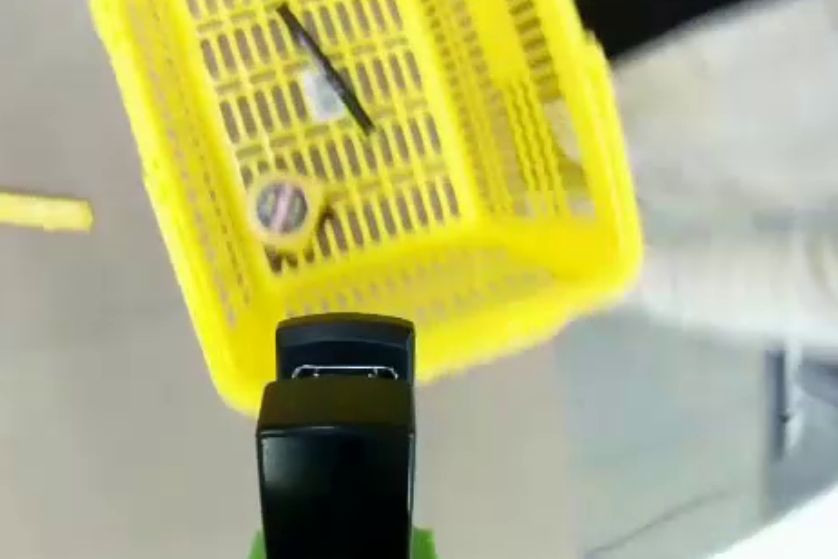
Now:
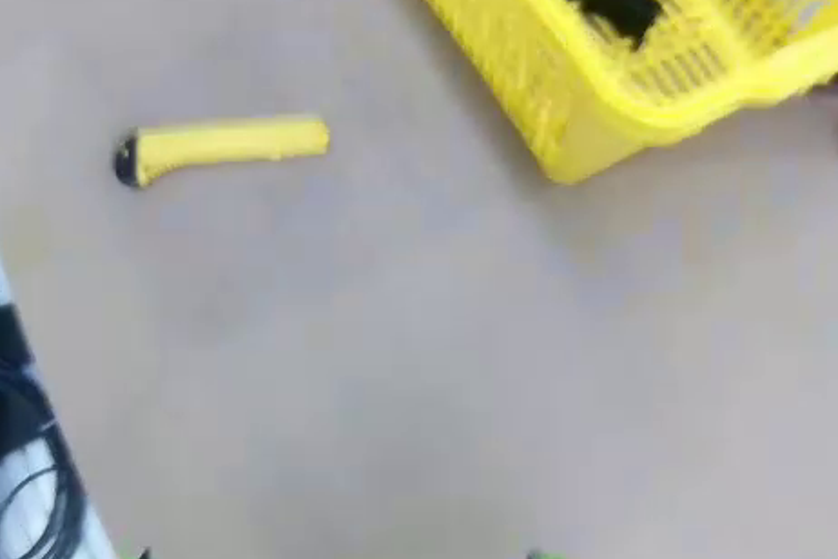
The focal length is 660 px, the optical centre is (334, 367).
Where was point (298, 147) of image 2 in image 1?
[66, 223]
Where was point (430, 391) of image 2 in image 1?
[140, 422]
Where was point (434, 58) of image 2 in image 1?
hidden
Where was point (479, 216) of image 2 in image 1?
hidden
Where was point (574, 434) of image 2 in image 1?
[238, 468]
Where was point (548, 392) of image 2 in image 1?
[224, 437]
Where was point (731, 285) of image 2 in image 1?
hidden
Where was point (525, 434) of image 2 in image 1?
[203, 462]
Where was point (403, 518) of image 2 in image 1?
[114, 502]
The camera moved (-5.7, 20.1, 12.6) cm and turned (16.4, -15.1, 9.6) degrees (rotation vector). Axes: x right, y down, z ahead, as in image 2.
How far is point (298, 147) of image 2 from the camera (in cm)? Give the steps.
Same point in image 1: (66, 223)
Lens distortion: too large to triangulate
Depth by eye ~ 40.7 cm
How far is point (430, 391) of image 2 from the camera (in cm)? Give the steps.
Same point in image 1: (140, 422)
Lens distortion: small
Corrected for the turn = (140, 422) rotated by (-16.4, 15.1, -9.6) degrees = (341, 635)
Shift in y = 635 - 391 = 244 px
Pixels from centre = 635 - 367 = 268 px
Depth = (focal length * move down - pixels from centre * move ahead) / shift = (660 * 20.1 - 268 * 12.6) / 244 = (13266 - 3376.8) / 244 = 9889.2 / 244 = 40.5 cm
